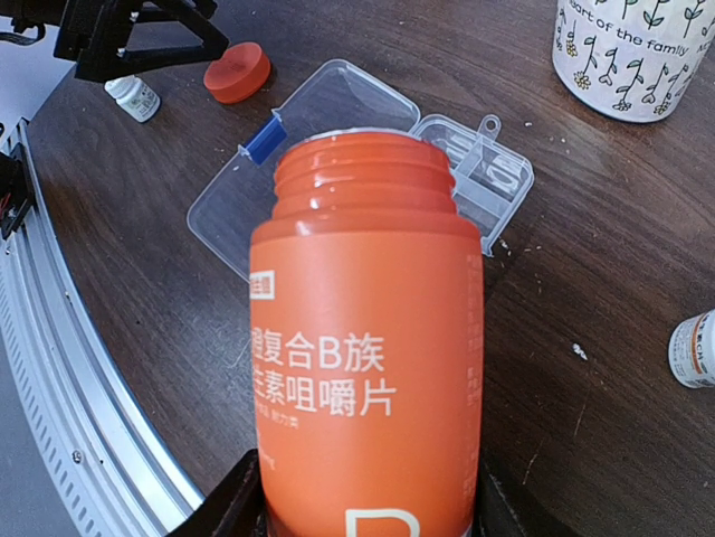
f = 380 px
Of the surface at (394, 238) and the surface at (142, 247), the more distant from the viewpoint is the surface at (142, 247).
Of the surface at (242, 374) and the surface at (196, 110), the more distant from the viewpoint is the surface at (196, 110).
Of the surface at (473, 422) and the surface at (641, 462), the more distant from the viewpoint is the surface at (641, 462).
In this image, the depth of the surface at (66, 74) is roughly 42.9 centimetres.
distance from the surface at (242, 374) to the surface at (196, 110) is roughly 21.3 centimetres
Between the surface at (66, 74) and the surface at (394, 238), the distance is 68.5 centimetres.
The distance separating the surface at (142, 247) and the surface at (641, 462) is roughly 31.9 centimetres.
